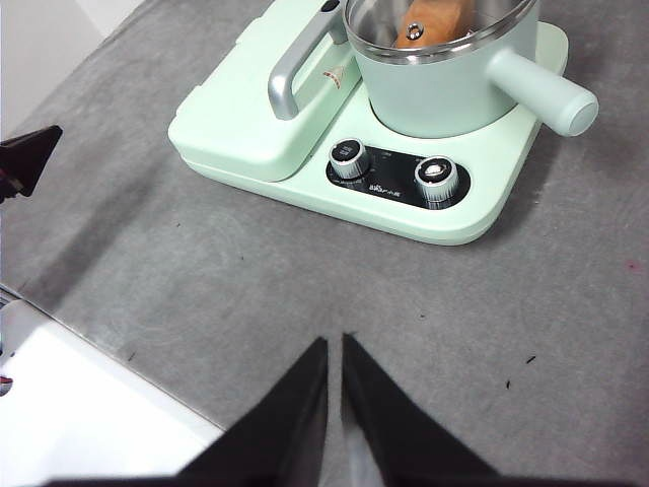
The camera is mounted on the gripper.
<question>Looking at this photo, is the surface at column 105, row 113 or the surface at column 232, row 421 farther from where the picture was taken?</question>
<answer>The farther one is the surface at column 105, row 113.</answer>
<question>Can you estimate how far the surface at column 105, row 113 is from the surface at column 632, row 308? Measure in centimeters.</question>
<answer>Somewhere around 74.1 centimeters.</answer>
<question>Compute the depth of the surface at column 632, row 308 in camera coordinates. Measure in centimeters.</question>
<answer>33.7 centimeters or so.</answer>
